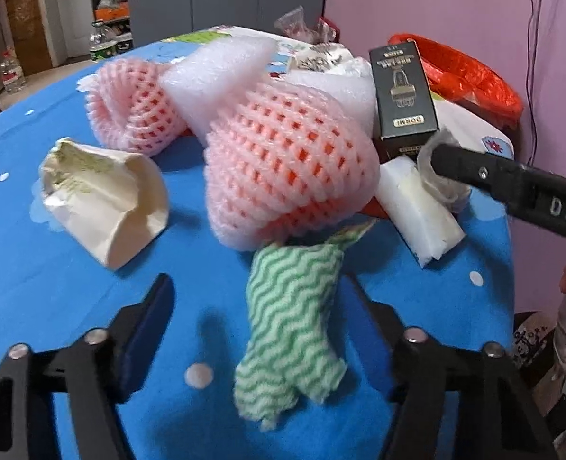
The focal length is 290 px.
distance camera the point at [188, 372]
Maybe 0.118 m.

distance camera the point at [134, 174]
Maybe 0.143 m.

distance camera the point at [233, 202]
Maybe 0.117 m.

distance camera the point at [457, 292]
Maybe 0.154 m.

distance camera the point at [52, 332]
Maybe 0.115 m.

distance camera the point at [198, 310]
Maybe 0.139 m.

